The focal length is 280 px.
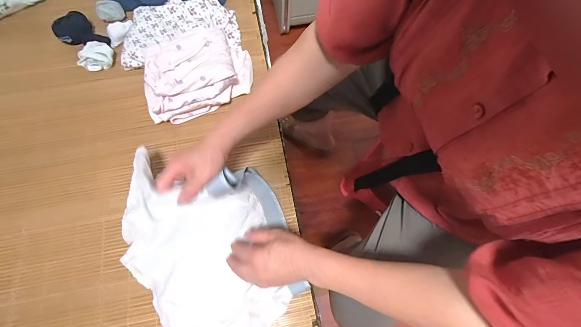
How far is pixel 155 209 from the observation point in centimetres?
52.0

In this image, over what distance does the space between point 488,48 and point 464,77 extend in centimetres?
3.2

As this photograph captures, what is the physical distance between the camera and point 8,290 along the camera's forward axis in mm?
493

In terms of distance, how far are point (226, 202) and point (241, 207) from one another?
0.031m

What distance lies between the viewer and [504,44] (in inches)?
8.54

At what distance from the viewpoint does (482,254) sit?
0.298m

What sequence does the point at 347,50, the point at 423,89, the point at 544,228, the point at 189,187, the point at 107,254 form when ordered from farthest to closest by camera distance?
1. the point at 107,254
2. the point at 189,187
3. the point at 347,50
4. the point at 423,89
5. the point at 544,228

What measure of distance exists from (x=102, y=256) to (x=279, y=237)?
350mm

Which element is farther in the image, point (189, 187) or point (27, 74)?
point (27, 74)

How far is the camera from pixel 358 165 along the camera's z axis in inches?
33.16

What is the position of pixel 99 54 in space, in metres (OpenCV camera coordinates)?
(-0.442, -0.250, 0.629)

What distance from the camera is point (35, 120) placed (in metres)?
0.603

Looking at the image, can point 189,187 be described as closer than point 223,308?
Yes

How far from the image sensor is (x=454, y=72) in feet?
0.856

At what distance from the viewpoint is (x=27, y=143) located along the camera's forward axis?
23.12 inches

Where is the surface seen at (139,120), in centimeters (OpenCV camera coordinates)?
(-33.5, -9.5, 61.1)

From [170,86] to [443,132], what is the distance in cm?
49.6

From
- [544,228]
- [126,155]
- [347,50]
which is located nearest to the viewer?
[544,228]

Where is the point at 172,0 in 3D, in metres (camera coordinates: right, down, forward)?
(-0.297, -0.407, 0.681)

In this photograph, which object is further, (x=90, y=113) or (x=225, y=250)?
(x=90, y=113)

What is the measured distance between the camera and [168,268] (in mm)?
492

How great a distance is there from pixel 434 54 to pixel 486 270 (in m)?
0.214

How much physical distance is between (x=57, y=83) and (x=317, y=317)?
75.9 centimetres
